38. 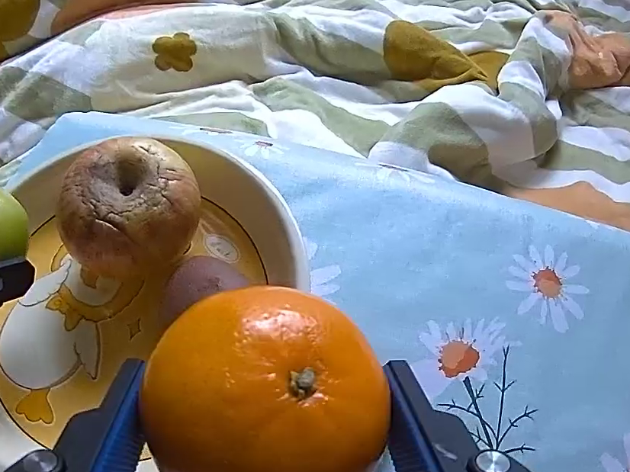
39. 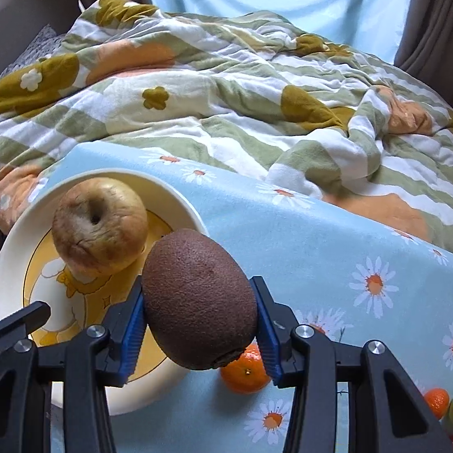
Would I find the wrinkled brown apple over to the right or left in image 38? left
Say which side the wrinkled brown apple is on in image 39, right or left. left
